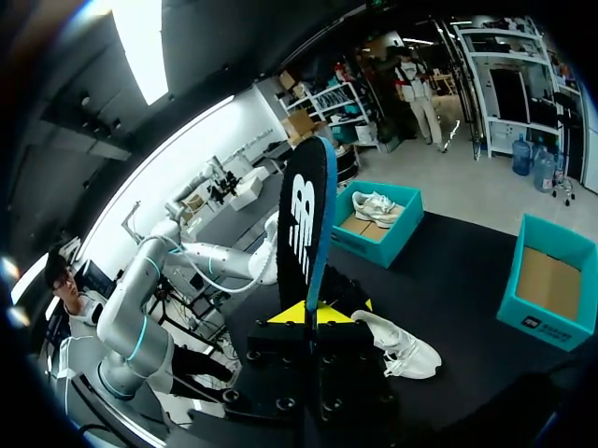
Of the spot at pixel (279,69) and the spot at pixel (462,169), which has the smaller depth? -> the spot at pixel (462,169)
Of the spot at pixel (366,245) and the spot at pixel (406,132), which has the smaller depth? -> the spot at pixel (366,245)
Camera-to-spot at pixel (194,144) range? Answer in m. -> ~3.60 metres
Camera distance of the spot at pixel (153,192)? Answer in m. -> ~3.31 metres
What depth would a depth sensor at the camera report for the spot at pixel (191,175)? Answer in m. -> ~3.74 metres
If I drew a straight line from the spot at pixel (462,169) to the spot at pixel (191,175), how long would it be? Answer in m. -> ~5.04 metres
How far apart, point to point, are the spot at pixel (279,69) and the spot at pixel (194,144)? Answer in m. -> ~2.80 metres
